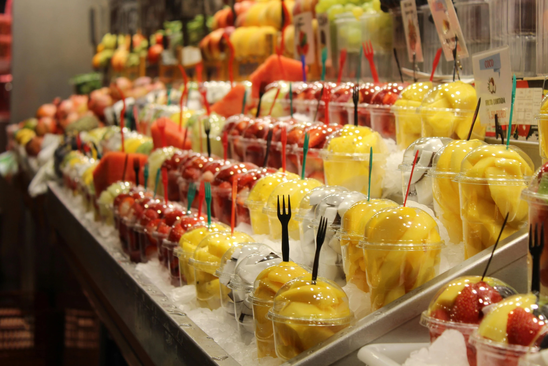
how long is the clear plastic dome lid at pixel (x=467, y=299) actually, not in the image 9.9 cm.
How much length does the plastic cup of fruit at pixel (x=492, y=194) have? 14.2 cm.
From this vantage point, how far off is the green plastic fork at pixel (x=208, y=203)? 145.6 cm.
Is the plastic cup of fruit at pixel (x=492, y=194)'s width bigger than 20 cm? Nope.
